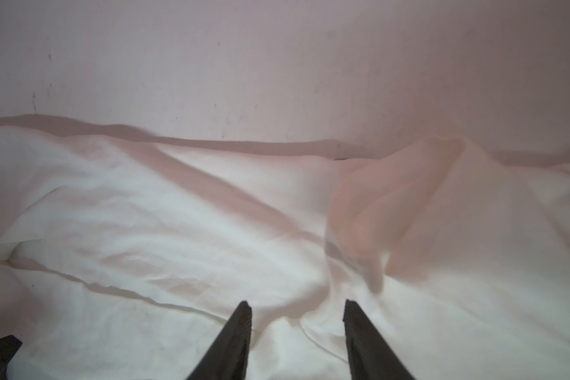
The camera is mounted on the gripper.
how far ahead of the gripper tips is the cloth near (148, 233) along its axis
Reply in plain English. Approximately 9.2 centimetres.
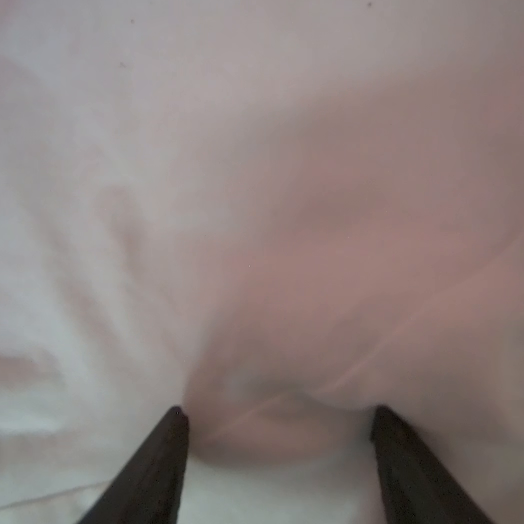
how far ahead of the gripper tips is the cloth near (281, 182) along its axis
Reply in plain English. Approximately 3.9 centimetres.
